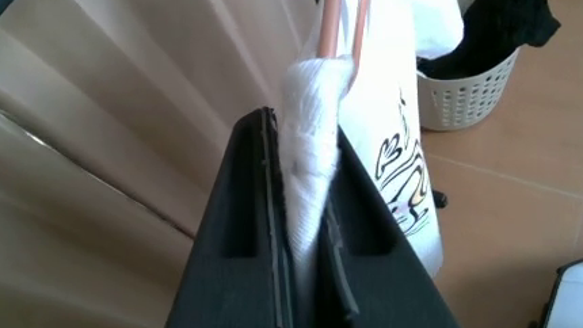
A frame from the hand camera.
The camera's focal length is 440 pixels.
Q: Tell me how far into the scene pixel 494,65 sits, measured from the camera.
1: 0.85 metres 2: 0.58 metres 3: 1.25 metres
A: 3
Q: depth of pixel 22,145
1: 0.62 metres 2: 0.32 metres
A: 1
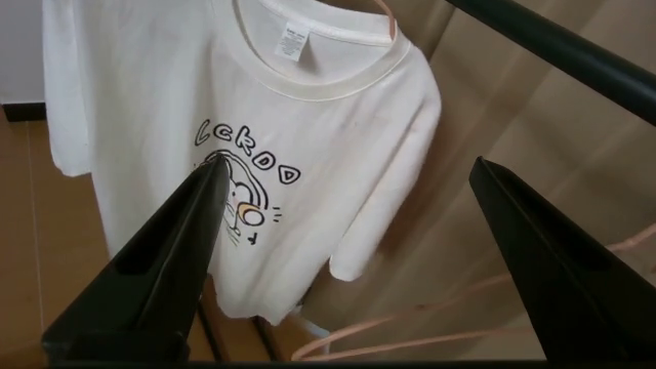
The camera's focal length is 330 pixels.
Q: Tell me how far into the scene pixel 582,181 sits, measured from the camera.
1: 0.75 metres 2: 0.48 metres
A: 2
Q: depth of pixel 593,218
1: 0.47 metres 2: 0.69 metres 3: 1.00 metres
A: 1
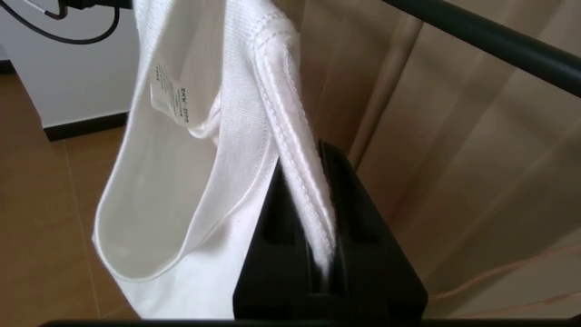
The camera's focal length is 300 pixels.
Q: Tell me how far into the scene pixel 500,287 sits, measured from the camera.
1: 2.03 metres 2: 0.62 metres 3: 0.92 metres 4: 1.37 metres
A: 2
Q: depth of pixel 387,108
1: 0.41 metres 2: 1.13 metres 3: 0.68 metres
A: 3
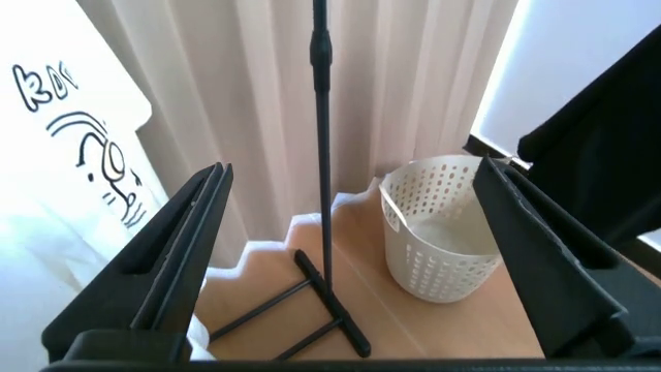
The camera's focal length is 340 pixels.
Q: Tell me how far into the scene pixel 472,44 sits, measured from the camera.
1: 1.18 metres 2: 2.55 metres
A: 1
Q: depth of pixel 251,95
1: 3.99 metres 2: 1.39 metres 3: 0.82 metres 4: 2.36 metres
A: 3
